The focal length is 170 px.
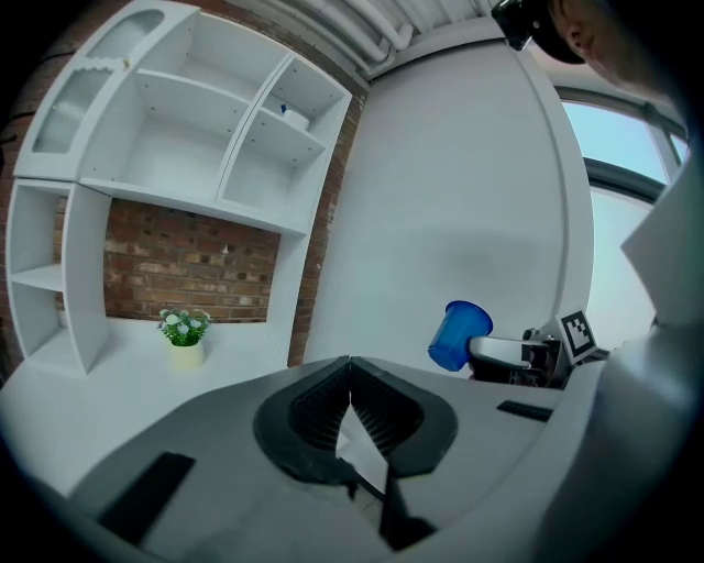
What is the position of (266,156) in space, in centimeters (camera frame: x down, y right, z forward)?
(-51.9, -35.4, 55.7)

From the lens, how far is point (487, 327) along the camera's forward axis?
0.18 m

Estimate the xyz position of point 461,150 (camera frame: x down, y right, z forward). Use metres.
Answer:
(-0.512, 0.432, 0.481)

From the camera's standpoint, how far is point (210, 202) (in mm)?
322

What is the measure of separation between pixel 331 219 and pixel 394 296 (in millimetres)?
615

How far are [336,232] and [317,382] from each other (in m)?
0.93

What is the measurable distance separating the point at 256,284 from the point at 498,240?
997mm

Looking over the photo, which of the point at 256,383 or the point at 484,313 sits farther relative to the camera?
the point at 484,313

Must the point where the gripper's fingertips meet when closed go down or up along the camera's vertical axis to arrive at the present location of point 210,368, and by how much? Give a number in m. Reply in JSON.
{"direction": "down", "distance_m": 0.248}

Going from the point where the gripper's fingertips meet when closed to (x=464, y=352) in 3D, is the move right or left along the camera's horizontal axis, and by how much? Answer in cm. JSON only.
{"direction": "right", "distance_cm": 12.8}

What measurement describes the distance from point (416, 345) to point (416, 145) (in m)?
0.88

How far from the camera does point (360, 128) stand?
88.9 cm

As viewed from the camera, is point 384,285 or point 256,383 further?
point 384,285

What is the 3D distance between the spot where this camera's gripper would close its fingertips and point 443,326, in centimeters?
14.5

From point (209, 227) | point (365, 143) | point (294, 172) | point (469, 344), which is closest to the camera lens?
point (469, 344)

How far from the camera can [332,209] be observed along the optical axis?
0.96 meters

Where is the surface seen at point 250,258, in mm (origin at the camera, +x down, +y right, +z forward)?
(-99, -472, 704)

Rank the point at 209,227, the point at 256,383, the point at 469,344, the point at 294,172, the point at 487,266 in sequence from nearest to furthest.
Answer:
the point at 256,383, the point at 469,344, the point at 487,266, the point at 209,227, the point at 294,172

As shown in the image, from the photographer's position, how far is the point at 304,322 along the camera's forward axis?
1.00 m

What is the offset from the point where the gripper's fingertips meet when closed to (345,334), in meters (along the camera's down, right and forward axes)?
(0.225, -0.035, 0.708)

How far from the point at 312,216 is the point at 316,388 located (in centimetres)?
55.2

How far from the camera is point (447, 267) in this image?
0.52 m

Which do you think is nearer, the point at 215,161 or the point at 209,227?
the point at 215,161

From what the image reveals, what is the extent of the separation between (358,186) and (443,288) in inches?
27.57

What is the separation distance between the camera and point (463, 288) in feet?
1.58

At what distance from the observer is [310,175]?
1.801 feet

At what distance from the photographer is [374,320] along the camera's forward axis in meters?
0.71
